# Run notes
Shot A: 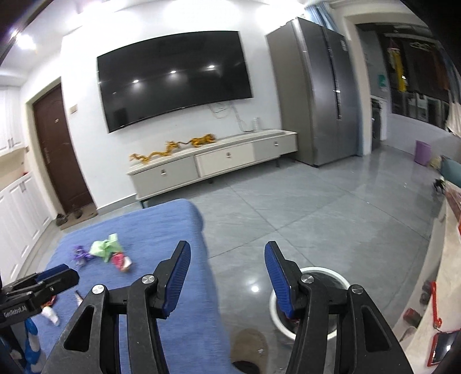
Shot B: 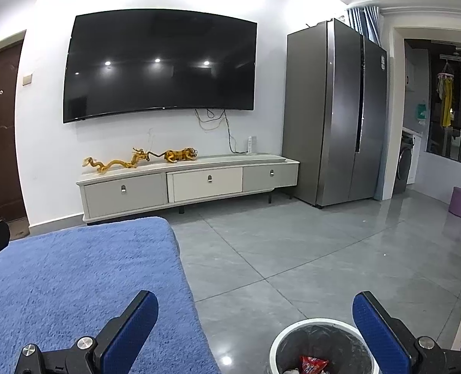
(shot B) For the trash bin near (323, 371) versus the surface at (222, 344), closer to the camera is the trash bin near (323, 371).
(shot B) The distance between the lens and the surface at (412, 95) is 2.72 m.
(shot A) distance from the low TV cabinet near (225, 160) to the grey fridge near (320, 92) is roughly 1.25 m
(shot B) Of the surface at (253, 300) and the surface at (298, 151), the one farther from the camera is the surface at (298, 151).
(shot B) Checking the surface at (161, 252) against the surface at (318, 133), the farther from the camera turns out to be the surface at (318, 133).
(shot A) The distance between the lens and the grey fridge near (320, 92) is 1.37 m.
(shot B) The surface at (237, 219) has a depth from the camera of 1.74 m.
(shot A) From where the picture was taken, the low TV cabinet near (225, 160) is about 1.69 m away.
